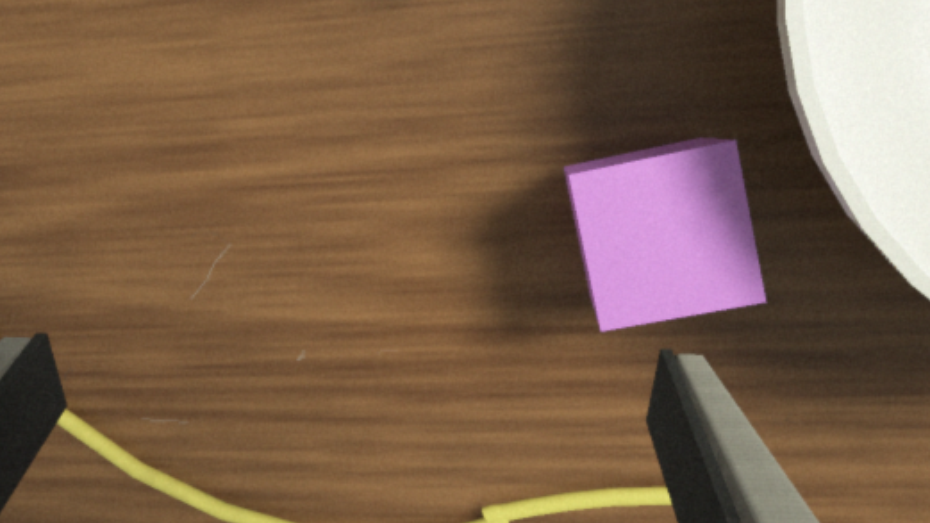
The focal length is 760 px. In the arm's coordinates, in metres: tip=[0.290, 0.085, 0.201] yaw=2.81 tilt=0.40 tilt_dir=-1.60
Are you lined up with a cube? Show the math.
Cube: pixel (664, 232)
Spot straight below the gripper: (454, 242)
Error right in the image ≈ 0.050 m
Error up in the image ≈ 0.010 m
Image right, in the arm's axes = (cos(yaw), sin(yaw)) = (cos(2.81), sin(2.81)) = (-0.946, 0.326)
Image up, in the arm's axes = (-sin(yaw), cos(yaw)) = (-0.326, -0.946)
Move = error right × image right + error up × image up = 0.050 × (-0.946, 0.326) + 0.010 × (-0.326, -0.946) = (-0.051, 0.007) m
Target = tip + move = (0.290, 0.085) + (-0.051, 0.007) = (0.239, 0.092) m
Distance to move = √((-0.051)² + 0.007²) = 0.051 m
Lined up (within 0.02 m)? 0.051 ≥ 0.02, so no
